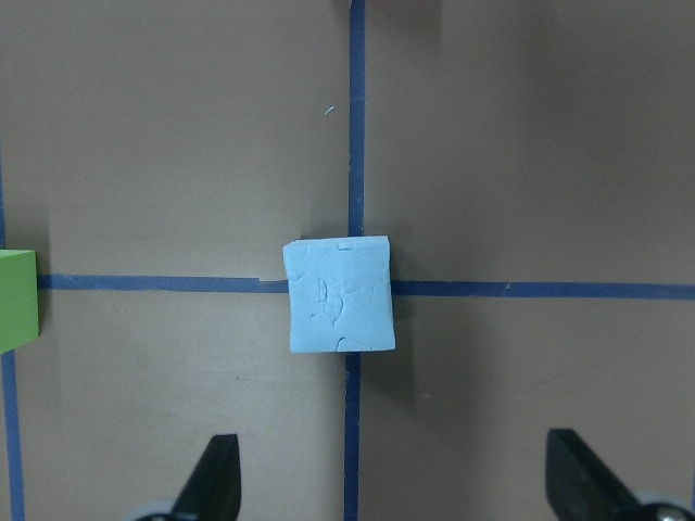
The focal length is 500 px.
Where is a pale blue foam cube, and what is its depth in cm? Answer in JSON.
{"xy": [341, 312], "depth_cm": 27.5}
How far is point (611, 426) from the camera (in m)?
0.339
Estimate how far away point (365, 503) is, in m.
0.352
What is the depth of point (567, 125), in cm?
31.7
